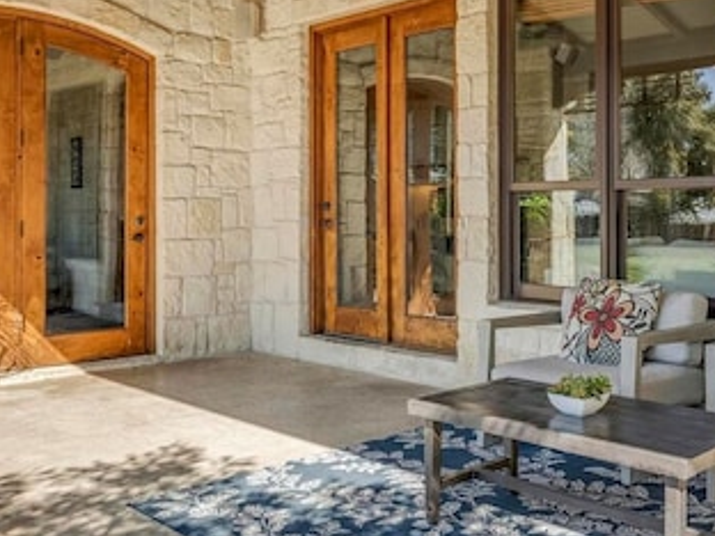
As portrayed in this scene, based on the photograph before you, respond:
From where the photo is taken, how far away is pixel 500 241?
5.53 metres

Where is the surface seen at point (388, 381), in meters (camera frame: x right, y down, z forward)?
(0.22, 0.76, 6.12)

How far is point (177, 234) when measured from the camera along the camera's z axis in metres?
7.13

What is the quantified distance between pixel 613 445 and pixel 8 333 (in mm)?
4950

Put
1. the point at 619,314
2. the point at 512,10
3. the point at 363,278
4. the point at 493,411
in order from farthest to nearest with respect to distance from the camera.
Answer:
the point at 363,278 > the point at 512,10 > the point at 619,314 > the point at 493,411

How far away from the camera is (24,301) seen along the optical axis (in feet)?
21.5

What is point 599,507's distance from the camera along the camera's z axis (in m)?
3.05

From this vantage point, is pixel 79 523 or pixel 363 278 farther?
pixel 363 278

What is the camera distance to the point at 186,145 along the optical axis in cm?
715

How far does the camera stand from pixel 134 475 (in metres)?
4.20

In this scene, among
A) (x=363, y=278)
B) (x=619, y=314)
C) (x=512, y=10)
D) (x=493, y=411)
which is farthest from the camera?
(x=363, y=278)

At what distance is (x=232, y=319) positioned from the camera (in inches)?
295

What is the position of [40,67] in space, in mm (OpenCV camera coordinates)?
(-2211, -1426, 6519)

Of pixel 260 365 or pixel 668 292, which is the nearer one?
pixel 668 292

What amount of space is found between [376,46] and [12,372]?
134 inches

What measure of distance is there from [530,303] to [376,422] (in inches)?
45.9

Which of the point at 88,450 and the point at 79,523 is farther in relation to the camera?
the point at 88,450

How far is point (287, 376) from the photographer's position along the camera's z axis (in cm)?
639

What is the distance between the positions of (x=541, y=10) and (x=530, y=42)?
0.21 m

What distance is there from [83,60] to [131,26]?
1.41 feet

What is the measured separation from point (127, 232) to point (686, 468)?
5.33 meters

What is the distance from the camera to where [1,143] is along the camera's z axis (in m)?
6.39

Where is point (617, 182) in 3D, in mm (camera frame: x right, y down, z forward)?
(1460, -480, 4827)
